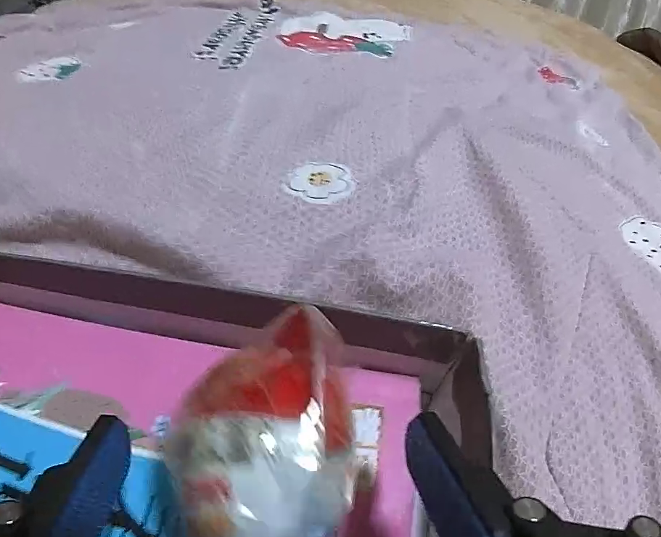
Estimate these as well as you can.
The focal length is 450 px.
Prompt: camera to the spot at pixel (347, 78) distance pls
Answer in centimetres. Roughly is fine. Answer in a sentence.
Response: The spot at pixel (347, 78) is at a depth of 34 cm.

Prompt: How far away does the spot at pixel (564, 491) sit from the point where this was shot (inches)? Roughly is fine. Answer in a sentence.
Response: The spot at pixel (564, 491) appears at a camera distance of 5 in.

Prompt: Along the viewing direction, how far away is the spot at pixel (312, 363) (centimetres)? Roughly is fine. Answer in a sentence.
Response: The camera is separated from the spot at pixel (312, 363) by 11 cm.

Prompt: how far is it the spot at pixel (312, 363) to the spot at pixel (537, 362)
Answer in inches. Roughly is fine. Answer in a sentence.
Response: The distance separating the spot at pixel (312, 363) and the spot at pixel (537, 362) is roughly 5 in.

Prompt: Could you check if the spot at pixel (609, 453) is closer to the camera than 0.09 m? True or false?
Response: false

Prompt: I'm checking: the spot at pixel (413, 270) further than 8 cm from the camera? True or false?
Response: true

